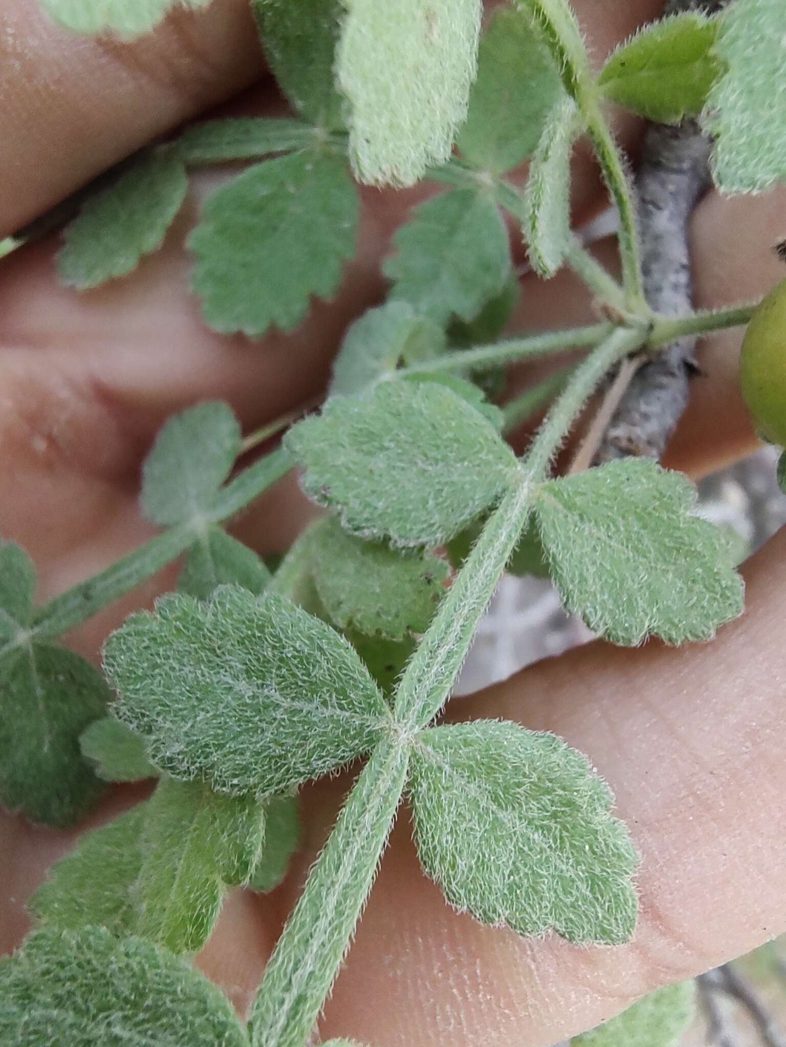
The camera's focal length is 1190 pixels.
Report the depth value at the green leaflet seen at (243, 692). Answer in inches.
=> 3.1 in
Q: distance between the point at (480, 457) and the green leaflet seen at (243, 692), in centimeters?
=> 2.5 cm
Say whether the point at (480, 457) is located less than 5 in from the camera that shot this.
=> Yes
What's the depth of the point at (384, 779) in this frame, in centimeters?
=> 7.6 cm
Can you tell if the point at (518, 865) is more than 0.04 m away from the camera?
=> Yes
